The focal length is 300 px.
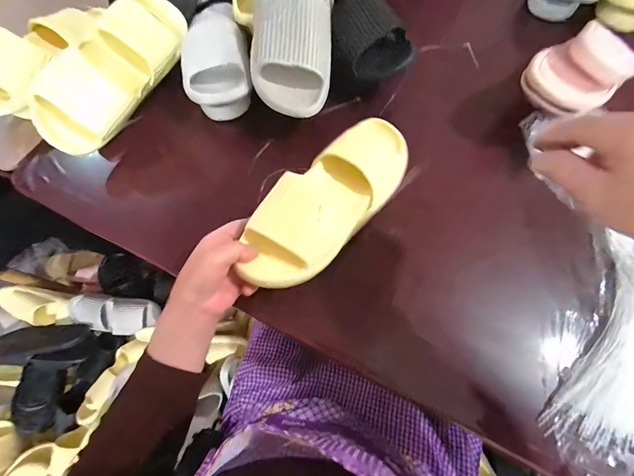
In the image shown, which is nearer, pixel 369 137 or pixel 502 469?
pixel 369 137

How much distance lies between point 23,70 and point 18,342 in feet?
2.57

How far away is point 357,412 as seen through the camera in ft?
1.69

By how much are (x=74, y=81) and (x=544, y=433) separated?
0.72 metres

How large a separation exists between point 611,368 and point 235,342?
2.527 ft

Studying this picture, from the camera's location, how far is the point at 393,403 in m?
0.51

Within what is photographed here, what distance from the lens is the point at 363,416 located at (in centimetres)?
50.9

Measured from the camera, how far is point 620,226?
7.32 inches

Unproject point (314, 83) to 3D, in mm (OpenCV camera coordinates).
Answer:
(-4, -217, 420)

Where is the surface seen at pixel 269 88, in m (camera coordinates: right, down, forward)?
(-0.066, -0.210, 0.419)

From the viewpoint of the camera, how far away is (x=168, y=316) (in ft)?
1.02

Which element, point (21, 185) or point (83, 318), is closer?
point (21, 185)

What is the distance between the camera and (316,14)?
1.352 ft

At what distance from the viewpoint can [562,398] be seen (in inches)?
12.72

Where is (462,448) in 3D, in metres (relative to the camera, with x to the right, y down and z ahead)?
(0.222, 0.323, 0.458)

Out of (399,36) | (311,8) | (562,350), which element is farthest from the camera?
(399,36)

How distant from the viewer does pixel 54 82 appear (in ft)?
1.34

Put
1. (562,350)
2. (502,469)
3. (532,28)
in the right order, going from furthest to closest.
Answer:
(502,469) → (532,28) → (562,350)

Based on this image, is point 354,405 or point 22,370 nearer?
point 354,405

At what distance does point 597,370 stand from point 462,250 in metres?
0.25

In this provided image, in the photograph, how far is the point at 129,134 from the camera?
1.632 feet

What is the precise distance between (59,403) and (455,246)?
115.7cm

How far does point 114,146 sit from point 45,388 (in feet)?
2.71
